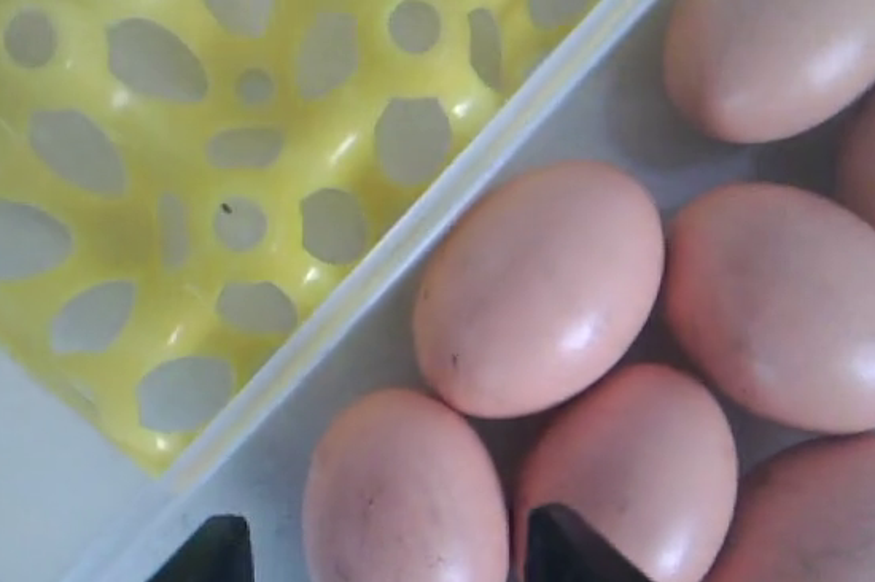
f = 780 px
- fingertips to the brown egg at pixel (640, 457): 59 mm.
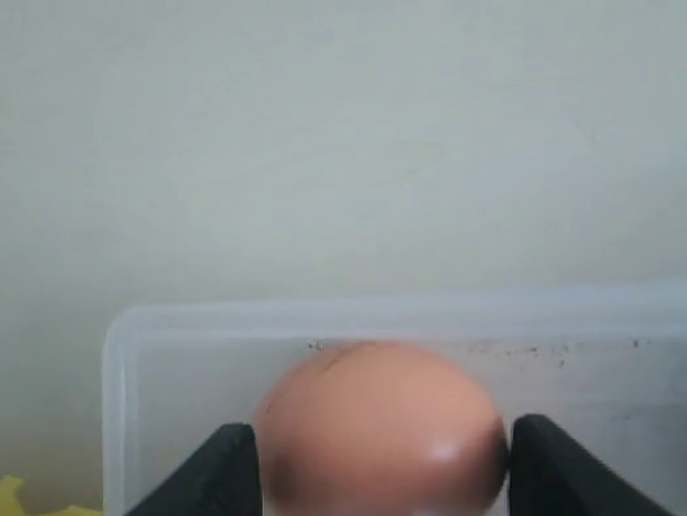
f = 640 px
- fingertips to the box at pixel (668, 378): 65 mm.
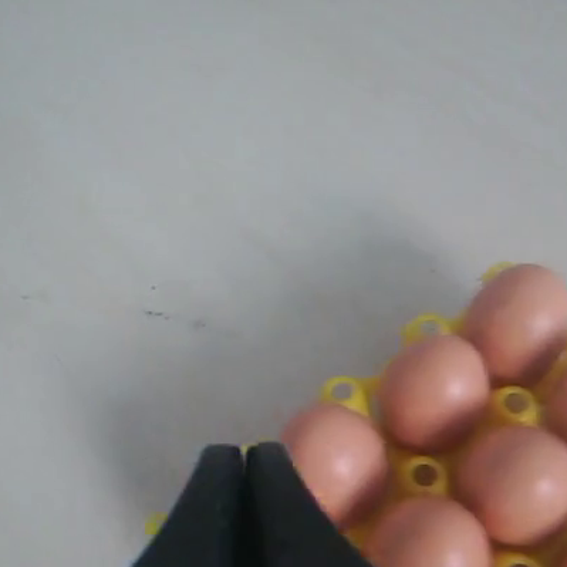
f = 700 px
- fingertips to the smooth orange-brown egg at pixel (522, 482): 161 mm.
